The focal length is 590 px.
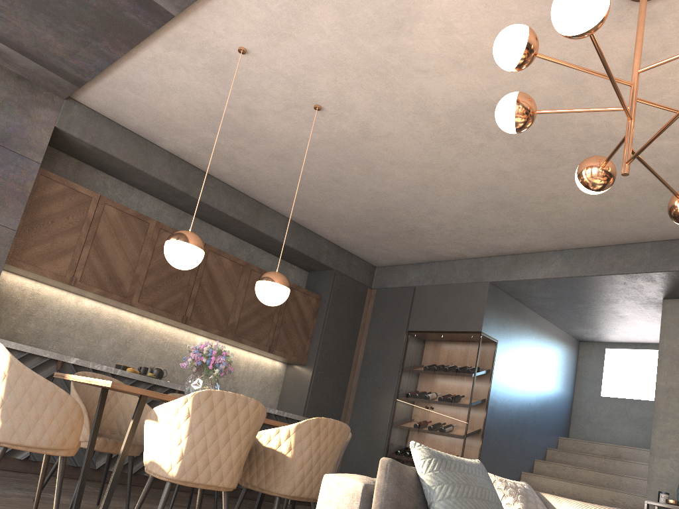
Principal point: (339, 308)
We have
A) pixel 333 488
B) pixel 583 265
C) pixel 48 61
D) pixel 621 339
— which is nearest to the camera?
pixel 333 488

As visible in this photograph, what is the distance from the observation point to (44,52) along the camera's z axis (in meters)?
4.30

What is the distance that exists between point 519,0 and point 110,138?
12.1 ft

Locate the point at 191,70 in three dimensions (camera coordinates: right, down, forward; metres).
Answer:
(-1.06, -1.71, 4.21)

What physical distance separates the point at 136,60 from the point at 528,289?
14.4ft

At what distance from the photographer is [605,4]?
1961mm

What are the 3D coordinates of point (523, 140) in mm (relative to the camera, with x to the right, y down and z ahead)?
(1312, -1199, 4177)

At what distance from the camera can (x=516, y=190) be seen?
4.90 metres

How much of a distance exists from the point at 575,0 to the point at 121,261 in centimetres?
447

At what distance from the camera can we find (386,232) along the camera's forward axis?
643cm

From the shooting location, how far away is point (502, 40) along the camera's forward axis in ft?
8.13

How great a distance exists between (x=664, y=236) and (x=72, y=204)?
5.18 meters

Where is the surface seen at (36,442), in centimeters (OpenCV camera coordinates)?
(-139, 62, 269)

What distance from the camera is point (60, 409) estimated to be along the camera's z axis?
273 cm

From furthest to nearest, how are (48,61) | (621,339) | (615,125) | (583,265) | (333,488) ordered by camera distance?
(621,339), (583,265), (48,61), (615,125), (333,488)

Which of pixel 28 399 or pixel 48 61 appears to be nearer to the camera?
pixel 28 399

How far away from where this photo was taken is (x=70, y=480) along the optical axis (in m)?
4.73

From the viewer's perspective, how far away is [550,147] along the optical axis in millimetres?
4192

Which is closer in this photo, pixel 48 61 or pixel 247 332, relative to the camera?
pixel 48 61

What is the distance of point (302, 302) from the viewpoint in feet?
22.7

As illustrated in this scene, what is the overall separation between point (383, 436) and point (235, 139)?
142 inches

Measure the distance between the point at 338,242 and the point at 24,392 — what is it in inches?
187

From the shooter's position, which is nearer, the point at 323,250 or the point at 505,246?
the point at 505,246
